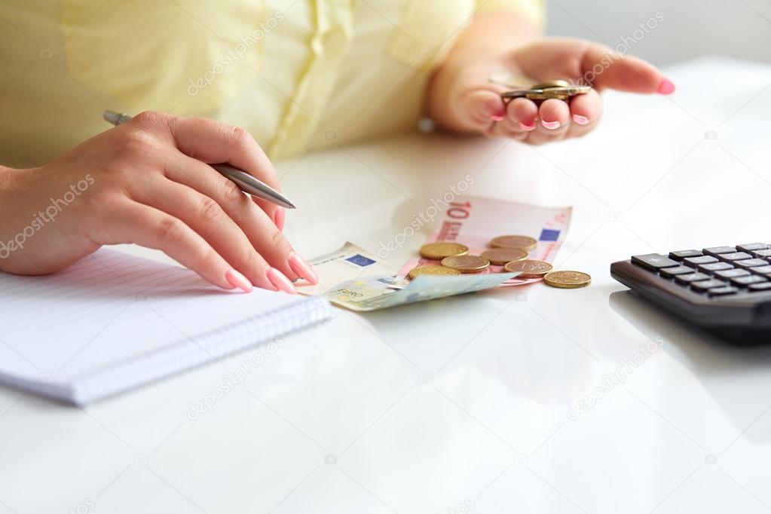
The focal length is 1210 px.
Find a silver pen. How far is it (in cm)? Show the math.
Pixel: (227, 172)
Opposite edges: (105, 111), (295, 206)
Size in pixels = √((295 - 105)² + (206 - 111)²) = 212 px
Physical size ≈ 9.9 cm
Depth = focal length · physical size / size in pixels = 1210 · 9.9 / 212 = 56.5 cm
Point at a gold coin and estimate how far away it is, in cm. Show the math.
Pixel: (432, 271)
Opposite edges: (409, 271), (460, 271)
Size in pixels = 460 - 409 = 51 px
Physical size ≈ 2.4 cm
Depth = focal length · physical size / size in pixels = 1210 · 2.4 / 51 = 56.9 cm
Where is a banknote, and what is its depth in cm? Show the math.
Pixel: (383, 283)
Opposite edges: (297, 284), (514, 275)
Size in pixels = √((514 - 297)² + (284 - 275)²) = 217 px
Physical size ≈ 10.0 cm
Depth = focal length · physical size / size in pixels = 1210 · 10.0 / 217 = 55.8 cm
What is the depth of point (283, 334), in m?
0.509
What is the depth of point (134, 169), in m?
0.540
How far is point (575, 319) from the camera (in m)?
0.525
